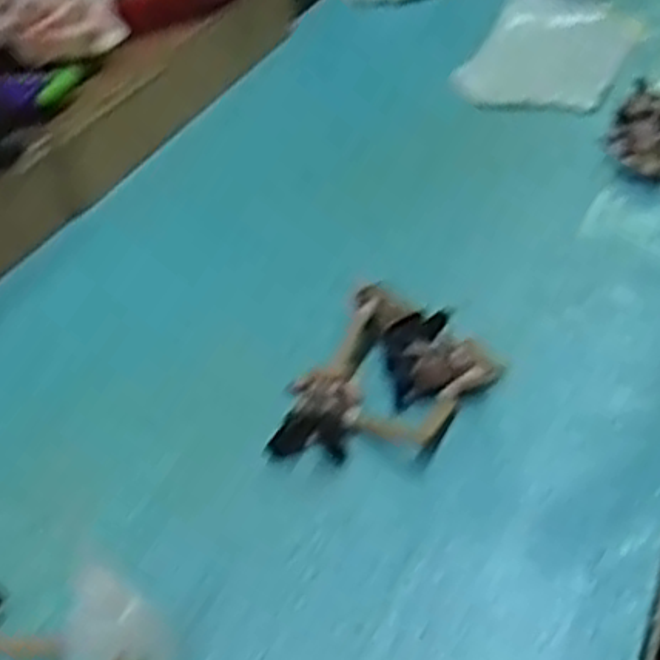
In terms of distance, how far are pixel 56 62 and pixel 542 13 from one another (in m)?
0.444

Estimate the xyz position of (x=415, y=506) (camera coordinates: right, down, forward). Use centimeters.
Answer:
(3.8, 7.8, 45.6)

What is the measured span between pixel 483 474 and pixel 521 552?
0.050 metres

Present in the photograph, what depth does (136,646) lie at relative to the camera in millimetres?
366

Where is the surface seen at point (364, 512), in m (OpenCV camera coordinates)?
(0.016, 0.081, 0.457)

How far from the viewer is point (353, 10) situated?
103.6cm

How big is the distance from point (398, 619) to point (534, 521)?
80 mm

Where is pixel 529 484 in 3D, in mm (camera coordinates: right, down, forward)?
(91, 70, 465)

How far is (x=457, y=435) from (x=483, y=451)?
0.015 meters

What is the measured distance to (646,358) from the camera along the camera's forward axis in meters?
0.518

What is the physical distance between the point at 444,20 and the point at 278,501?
66.6 cm

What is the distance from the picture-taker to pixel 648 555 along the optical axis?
0.418 m

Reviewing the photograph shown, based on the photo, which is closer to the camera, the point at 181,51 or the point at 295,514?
the point at 295,514

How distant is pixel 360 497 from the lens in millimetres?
465

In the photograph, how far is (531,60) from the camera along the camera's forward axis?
99.1 cm

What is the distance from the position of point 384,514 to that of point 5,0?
45.9cm

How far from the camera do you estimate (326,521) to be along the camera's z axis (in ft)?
1.490

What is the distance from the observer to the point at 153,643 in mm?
369

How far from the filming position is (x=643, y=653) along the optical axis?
0.381 metres
